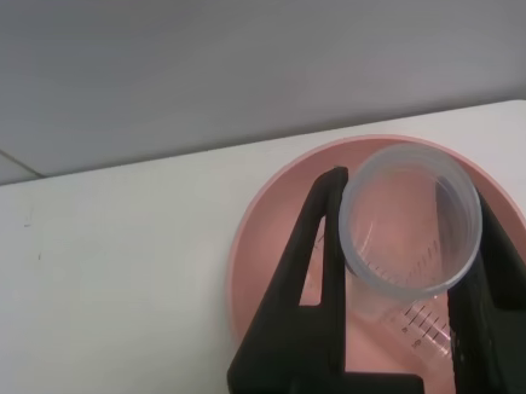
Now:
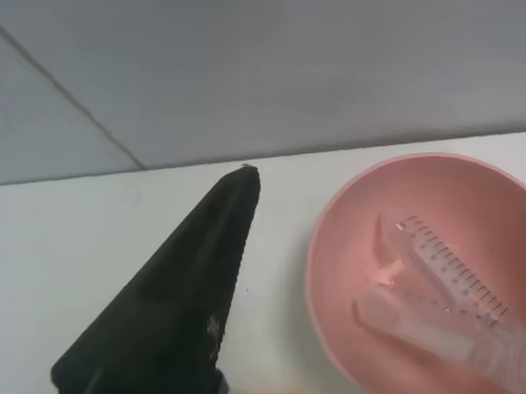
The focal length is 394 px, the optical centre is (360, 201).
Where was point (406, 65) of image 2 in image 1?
[334, 35]
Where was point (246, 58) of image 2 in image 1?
[133, 33]
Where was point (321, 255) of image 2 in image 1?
[245, 264]
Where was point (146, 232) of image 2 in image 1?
[46, 252]
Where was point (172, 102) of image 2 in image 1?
[51, 92]
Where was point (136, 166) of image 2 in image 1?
[31, 174]
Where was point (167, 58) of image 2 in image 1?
[26, 36]
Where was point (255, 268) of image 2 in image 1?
[181, 283]
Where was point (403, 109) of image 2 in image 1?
[338, 87]
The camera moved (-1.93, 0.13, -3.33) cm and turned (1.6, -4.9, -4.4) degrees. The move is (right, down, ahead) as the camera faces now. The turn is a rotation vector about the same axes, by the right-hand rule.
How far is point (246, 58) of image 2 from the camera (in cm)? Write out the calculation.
Match in image 1: (133, 33)
Lens distortion: small
Without the rotation = (133, 33) rotated by (-1.6, 4.9, 4.4) degrees = (190, 38)
Shift in x = 190 - 246 = -56 px
Pixels from centre = 190 - 360 = -170 px
Depth = (focal length · move right - pixels from centre · move ahead) / shift = (394 · (-1.93) - (-170) · (-3.33)) / (-56) = (-760.42 - 566.1) / (-56) = -1326.52 / (-56) = 23.7 cm
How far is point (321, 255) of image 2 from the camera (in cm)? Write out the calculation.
Match in image 1: (245, 264)
Lens distortion: small
Without the rotation = (245, 264) rotated by (-1.6, 4.9, 4.4) degrees = (276, 266)
Shift in x = 276 - 321 = -45 px
Pixels from centre = 276 - 360 = -84 px
Depth = (focal length · move right - pixels from centre · move ahead) / shift = (394 · (-1.93) - (-84) · (-3.33)) / (-45) = (-760.42 - 279.72) / (-45) = -1040.14 / (-45) = 23.1 cm
